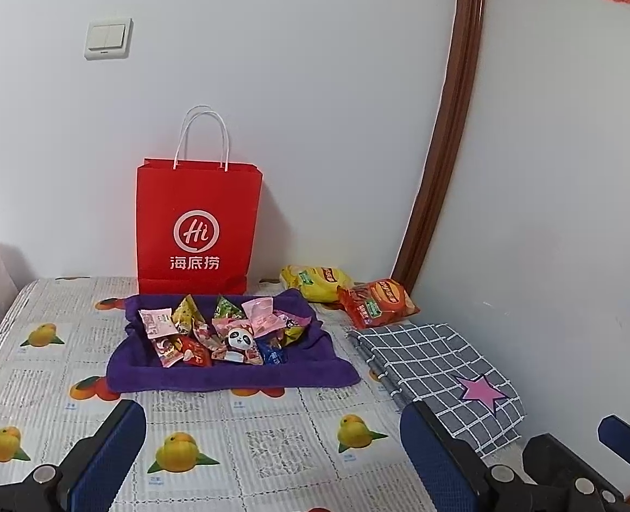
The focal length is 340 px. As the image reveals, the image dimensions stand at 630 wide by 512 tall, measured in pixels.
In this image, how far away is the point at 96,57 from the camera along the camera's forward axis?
450 millimetres

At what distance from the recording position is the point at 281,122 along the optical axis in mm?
665

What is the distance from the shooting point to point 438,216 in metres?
0.872

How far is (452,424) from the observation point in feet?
1.408

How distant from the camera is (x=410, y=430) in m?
0.100

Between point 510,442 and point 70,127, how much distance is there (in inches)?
39.45

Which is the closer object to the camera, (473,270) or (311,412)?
(311,412)

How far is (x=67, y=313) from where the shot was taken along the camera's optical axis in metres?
0.497

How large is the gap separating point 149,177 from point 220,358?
327mm

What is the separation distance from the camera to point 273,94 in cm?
62.9

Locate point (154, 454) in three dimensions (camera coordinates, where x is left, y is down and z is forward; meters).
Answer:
(0.186, 0.229, 0.308)

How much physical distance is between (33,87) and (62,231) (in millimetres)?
328

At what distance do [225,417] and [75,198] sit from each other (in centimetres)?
53.2

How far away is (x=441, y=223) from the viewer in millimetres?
863

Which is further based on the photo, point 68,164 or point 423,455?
point 68,164

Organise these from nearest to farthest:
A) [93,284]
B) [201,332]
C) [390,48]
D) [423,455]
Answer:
[423,455]
[201,332]
[93,284]
[390,48]

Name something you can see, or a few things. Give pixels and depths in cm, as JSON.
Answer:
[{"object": "table", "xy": [225, 488], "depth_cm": 29.3}]

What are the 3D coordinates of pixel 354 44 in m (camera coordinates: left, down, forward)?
(-0.101, -0.474, 0.635)
